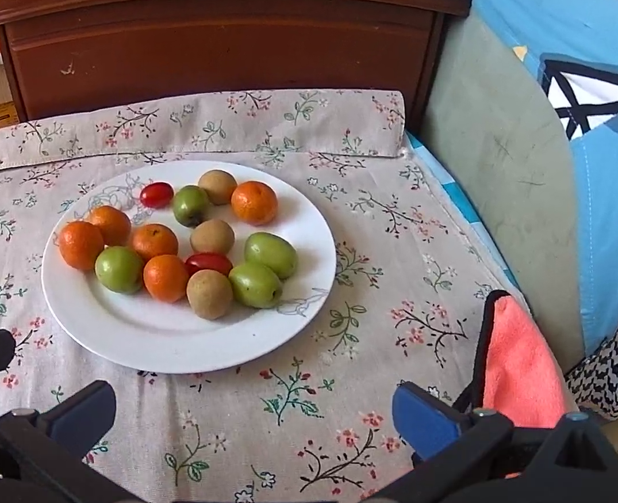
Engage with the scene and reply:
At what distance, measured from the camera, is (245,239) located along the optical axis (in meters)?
0.305

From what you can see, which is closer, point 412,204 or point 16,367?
point 16,367

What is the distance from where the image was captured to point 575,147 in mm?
252

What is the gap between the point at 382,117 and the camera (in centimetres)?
41.3

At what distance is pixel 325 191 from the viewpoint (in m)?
0.370

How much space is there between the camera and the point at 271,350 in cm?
23.2

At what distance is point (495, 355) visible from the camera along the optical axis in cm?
24.3

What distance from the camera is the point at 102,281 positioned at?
242 mm

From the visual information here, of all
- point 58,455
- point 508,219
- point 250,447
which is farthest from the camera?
point 508,219

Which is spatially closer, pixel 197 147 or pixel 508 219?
pixel 508 219

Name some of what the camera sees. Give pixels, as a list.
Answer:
- blue cushion (605,88)

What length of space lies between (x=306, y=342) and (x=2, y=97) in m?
0.522

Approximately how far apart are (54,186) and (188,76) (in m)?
0.166

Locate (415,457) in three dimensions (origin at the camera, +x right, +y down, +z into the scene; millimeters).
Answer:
(60, 108, 205)

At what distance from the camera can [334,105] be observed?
1.322ft

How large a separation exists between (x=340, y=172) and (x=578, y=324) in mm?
247

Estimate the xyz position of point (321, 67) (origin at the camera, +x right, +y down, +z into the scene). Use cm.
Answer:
(1.7, -18.7, 40.7)

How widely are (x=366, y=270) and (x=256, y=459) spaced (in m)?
0.160
